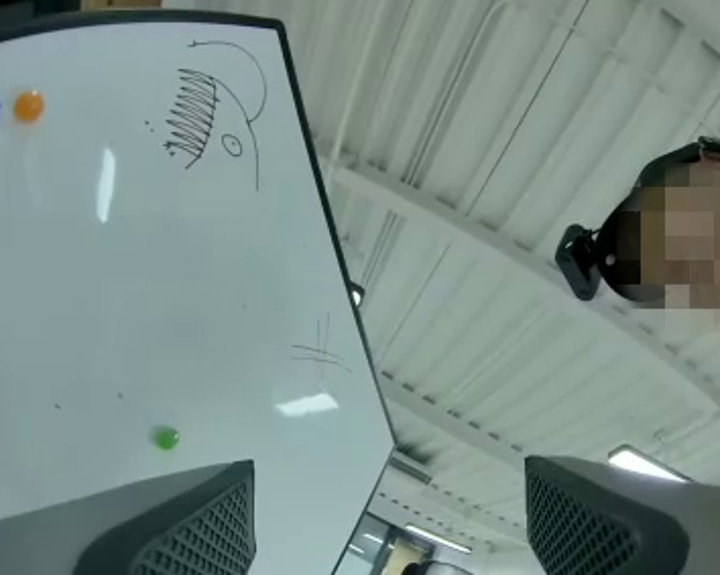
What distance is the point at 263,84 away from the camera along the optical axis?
447 millimetres

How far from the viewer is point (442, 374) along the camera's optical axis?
243.2 cm

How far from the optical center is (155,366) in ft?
1.10

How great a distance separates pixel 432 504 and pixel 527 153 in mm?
4456

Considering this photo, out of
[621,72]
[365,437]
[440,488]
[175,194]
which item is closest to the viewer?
[175,194]

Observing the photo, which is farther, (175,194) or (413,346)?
(413,346)

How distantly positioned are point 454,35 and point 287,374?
1.59 metres

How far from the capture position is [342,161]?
1712 mm

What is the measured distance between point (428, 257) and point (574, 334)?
107.5 cm

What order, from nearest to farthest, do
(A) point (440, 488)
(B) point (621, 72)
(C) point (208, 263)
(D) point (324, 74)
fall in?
(C) point (208, 263)
(B) point (621, 72)
(D) point (324, 74)
(A) point (440, 488)

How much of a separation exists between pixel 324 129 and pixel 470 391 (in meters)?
2.25

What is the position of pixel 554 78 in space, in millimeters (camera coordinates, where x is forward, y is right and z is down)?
(1084, 838, -969)

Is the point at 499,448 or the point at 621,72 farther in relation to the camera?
the point at 499,448

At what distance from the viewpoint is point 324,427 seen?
25.04 inches

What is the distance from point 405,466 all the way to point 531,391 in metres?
1.97

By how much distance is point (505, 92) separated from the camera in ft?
4.01

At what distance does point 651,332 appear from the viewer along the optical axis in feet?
4.46

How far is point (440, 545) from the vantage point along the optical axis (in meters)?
4.00

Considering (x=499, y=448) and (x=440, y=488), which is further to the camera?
(x=440, y=488)

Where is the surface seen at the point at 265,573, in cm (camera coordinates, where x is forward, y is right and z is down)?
(46.6, -20.9, 57.0)

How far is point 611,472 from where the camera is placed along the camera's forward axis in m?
0.05

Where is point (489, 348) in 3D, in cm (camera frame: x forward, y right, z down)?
(205.4, 92.6, 43.6)
